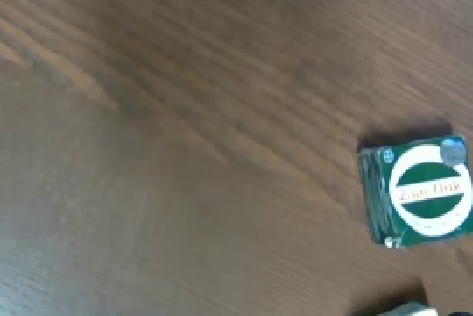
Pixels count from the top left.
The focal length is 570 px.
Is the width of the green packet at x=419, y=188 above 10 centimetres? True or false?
False.
